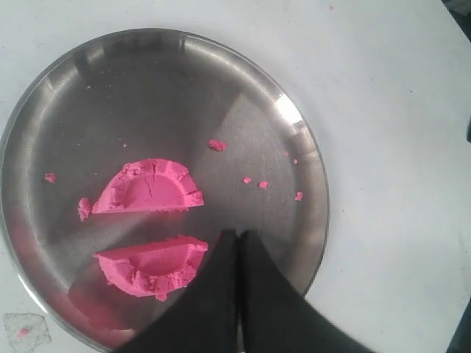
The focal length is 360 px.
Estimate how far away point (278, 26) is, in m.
0.40
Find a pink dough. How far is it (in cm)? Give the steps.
Pixel: (156, 268)
Edges: (108, 281), (200, 262)
Apparent span = √((200 − 108)² + (281 − 262)²) = 94 px
Actual span ≈ 6.0 cm
Depth = focal length × actual span / apparent span = 360 × 6.0 / 94 = 23.0 cm
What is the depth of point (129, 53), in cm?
29.7
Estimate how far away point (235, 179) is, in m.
0.31
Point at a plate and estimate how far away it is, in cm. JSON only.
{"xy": [136, 95], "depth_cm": 29.6}
